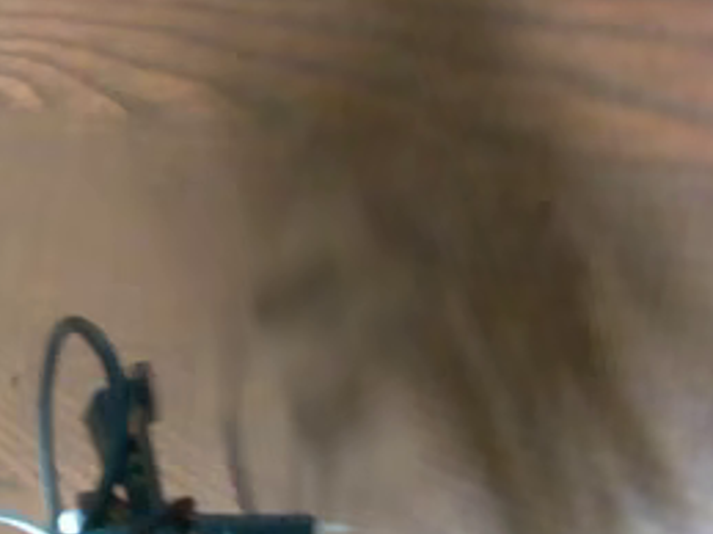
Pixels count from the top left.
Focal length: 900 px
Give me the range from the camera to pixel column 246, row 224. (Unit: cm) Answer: 33.3 cm from the camera.
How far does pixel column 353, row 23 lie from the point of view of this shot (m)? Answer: Roughly 0.315 m.
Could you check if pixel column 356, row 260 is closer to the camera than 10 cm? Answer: Nope.
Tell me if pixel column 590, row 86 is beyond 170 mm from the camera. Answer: Yep.
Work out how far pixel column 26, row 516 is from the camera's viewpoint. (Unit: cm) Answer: 39.4 cm from the camera.
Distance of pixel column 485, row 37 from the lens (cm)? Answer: Somewhere near 28.1 cm.
